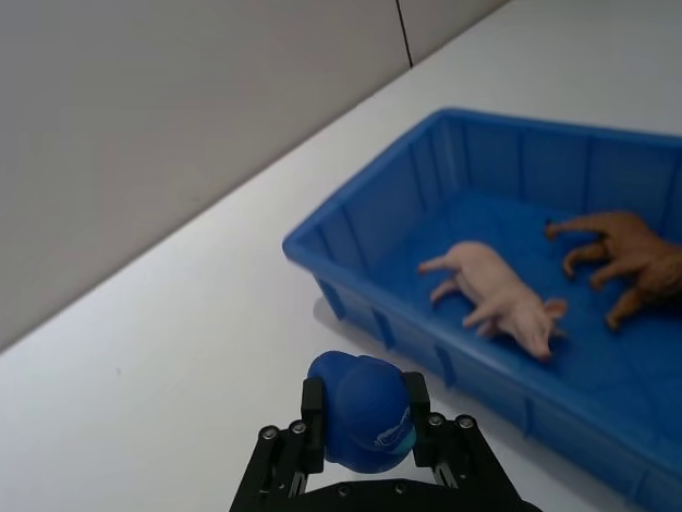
depth of the spot at (191, 485)
(in m) Leave out the unit.
Answer: 0.245
what is distance between the spot at (67, 446) and the small round blue toy @ (356, 423)
(in m) Leave out the unit.
Answer: 0.241
From where this photo was taken, how far away is the spot at (479, 206)? (in m) Leave out the unit.
Answer: 0.335
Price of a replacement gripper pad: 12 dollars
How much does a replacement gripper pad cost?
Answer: 12 dollars
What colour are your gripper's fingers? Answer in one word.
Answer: Black
Give me the range from the camera to the small round blue toy @ (356, 423). (in m) Leave out the unit.
Answer: 0.154
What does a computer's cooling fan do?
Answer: It moves air through the computer to carry heat away from its parts.
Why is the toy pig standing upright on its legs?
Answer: The toy pig isn't standing; it's lying on its side.
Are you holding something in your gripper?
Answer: Yes, I'm holding a blue object between my gripper's fingers.
